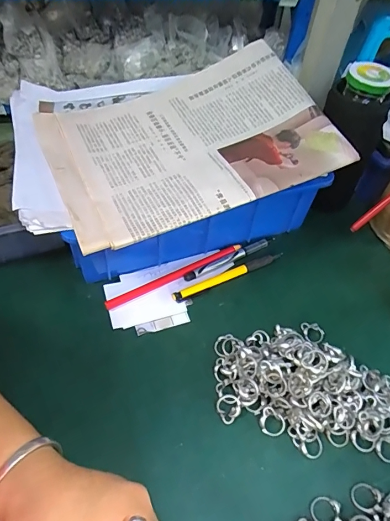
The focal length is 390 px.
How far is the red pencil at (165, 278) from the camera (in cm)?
42.1
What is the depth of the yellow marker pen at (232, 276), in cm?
43.0
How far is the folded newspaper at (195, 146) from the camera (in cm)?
40.6
